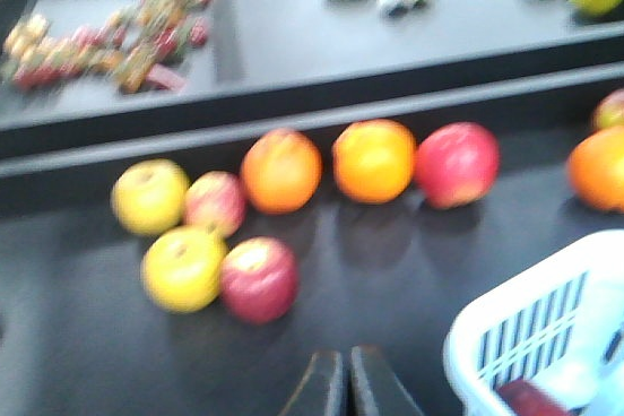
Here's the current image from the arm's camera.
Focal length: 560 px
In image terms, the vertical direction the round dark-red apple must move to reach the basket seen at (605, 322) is down.
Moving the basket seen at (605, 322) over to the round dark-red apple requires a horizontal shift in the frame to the left.
